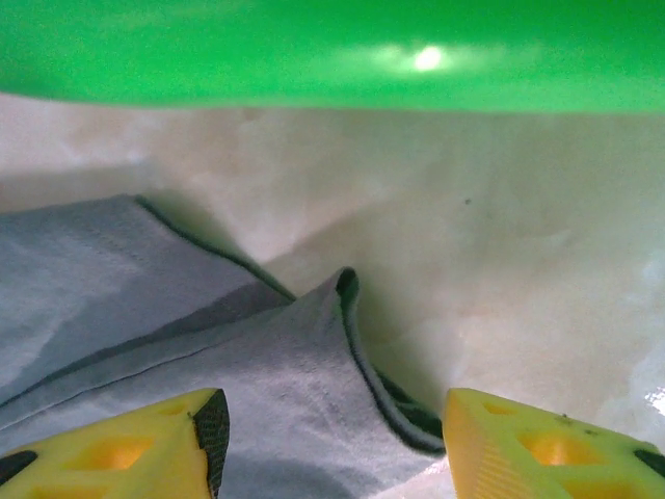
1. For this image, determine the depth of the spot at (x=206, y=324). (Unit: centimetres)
13.9
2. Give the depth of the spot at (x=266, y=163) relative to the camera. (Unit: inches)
5.0
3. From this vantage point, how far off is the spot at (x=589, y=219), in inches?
4.3
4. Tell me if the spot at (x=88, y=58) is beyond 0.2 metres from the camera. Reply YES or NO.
NO
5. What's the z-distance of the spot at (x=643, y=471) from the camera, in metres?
0.058
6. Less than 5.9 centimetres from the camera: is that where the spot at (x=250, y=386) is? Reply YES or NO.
NO
